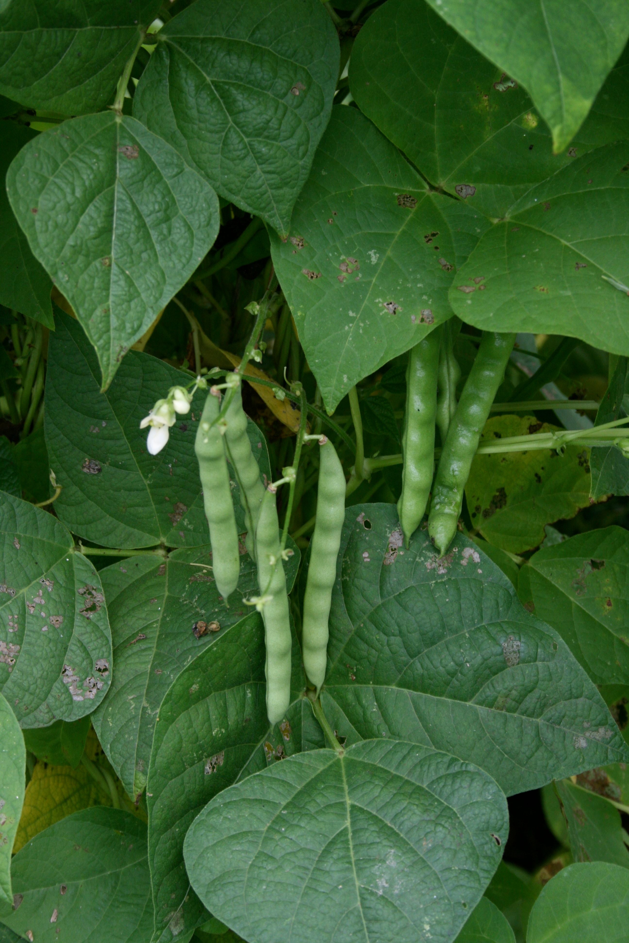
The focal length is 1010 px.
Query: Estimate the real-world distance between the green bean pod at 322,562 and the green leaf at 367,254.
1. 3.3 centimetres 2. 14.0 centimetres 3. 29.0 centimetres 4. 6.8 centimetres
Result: 2
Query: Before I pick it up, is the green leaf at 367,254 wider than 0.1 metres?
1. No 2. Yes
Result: 1
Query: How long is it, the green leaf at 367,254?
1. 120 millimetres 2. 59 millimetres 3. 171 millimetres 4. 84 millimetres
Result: 1
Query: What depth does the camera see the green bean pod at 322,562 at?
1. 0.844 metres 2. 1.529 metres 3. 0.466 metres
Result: 3
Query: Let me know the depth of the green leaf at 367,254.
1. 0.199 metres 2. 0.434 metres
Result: 2
